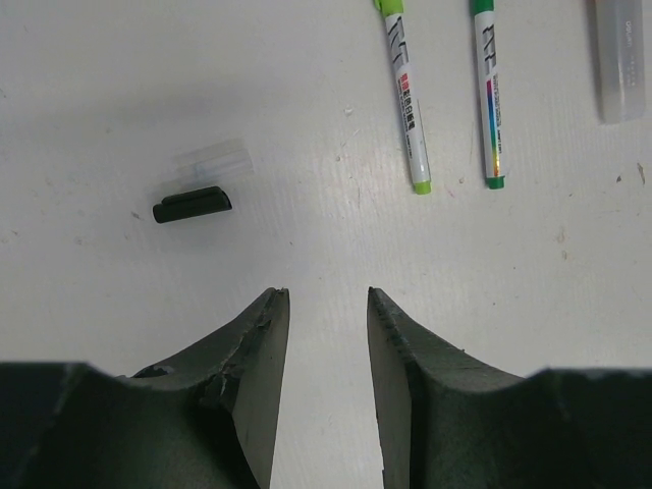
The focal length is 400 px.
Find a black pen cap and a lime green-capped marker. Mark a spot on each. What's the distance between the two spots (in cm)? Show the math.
Black pen cap: pixel (193, 204), depth ≈ 21.9 cm
Lime green-capped marker: pixel (405, 98), depth ≈ 22.5 cm
Gap in the image plane ≈ 13.3 cm
Depth gap = 22.5 − 21.9 = 0.6 cm
Total distance = √(gap in the image plane² + depth gap²) = √(13.3² + 0.6²) = 13.3 cm
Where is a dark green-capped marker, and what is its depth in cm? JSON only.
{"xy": [488, 91], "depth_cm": 23.0}
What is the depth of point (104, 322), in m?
0.235
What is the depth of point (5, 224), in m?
0.218
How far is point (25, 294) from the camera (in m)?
0.226
